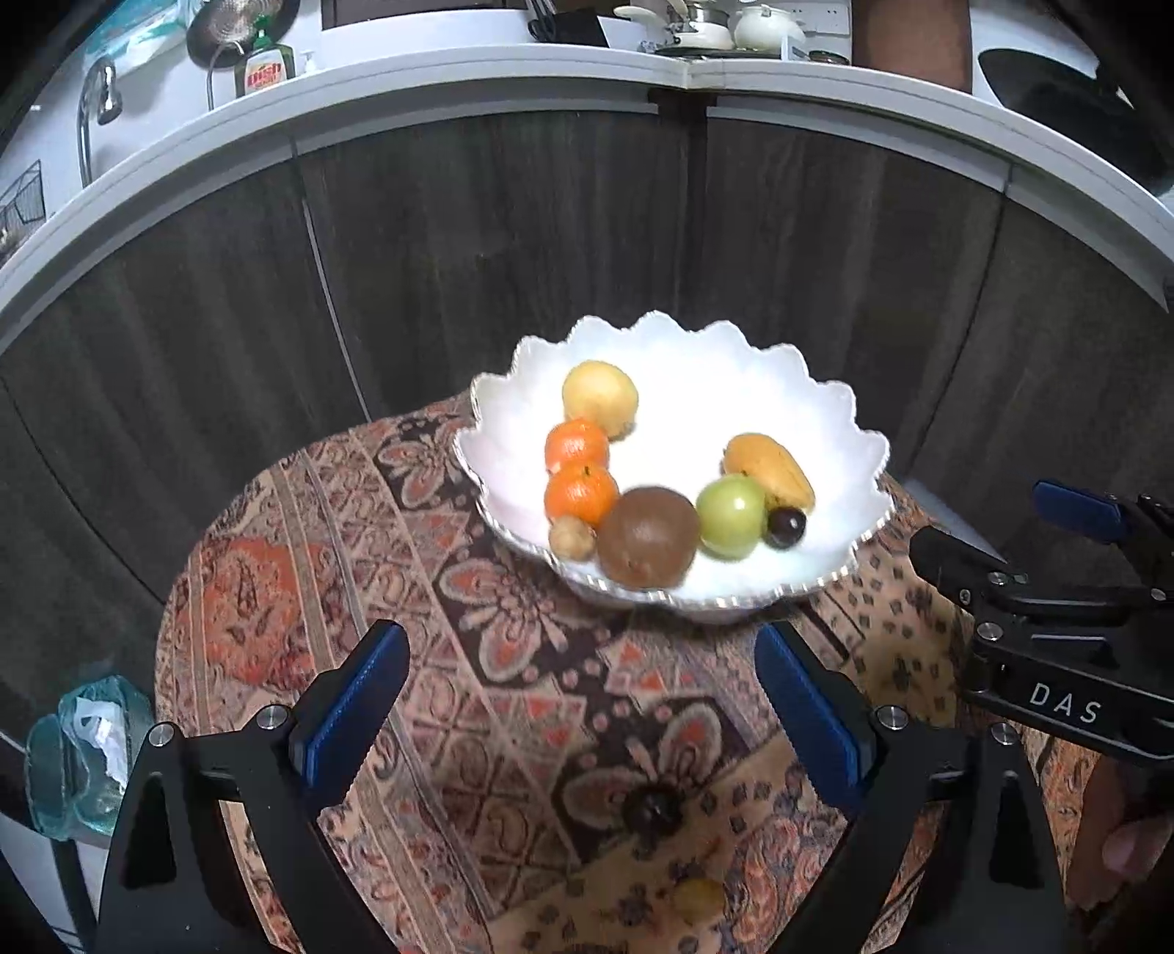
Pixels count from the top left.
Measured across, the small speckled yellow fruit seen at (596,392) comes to 5.8 cm.
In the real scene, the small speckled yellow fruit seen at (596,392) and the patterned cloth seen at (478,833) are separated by 29.0 cm, point to point.
